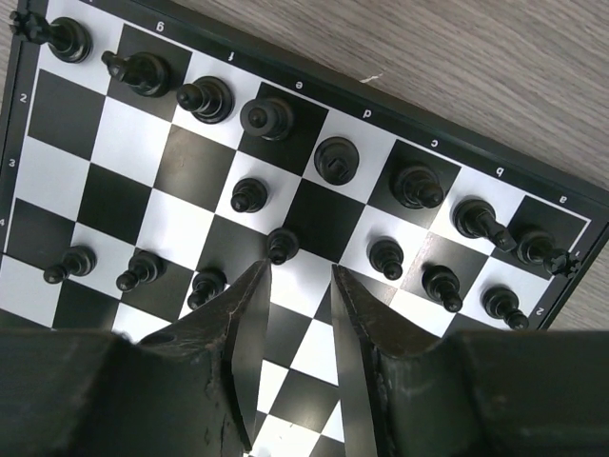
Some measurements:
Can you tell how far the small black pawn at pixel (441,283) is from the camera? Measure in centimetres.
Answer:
Roughly 16.9 cm.
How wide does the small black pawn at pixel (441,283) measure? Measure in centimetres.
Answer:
Approximately 1.5 cm.
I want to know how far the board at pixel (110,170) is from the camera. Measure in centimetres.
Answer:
I'd estimate 17.2 cm.
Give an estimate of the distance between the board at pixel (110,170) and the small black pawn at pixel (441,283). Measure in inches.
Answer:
They're about 6.3 in apart.
